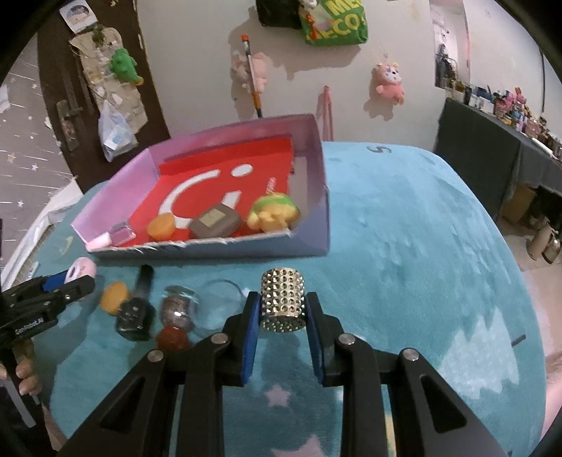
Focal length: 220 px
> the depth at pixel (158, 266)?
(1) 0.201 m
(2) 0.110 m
1
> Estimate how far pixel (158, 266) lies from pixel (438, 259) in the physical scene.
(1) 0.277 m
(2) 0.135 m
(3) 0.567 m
1
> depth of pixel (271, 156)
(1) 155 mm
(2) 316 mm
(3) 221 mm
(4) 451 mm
2
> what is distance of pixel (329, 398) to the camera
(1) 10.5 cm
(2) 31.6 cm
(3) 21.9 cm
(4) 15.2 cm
1
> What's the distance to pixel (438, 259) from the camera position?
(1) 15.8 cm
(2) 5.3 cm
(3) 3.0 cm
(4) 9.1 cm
1
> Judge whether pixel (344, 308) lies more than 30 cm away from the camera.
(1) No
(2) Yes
1
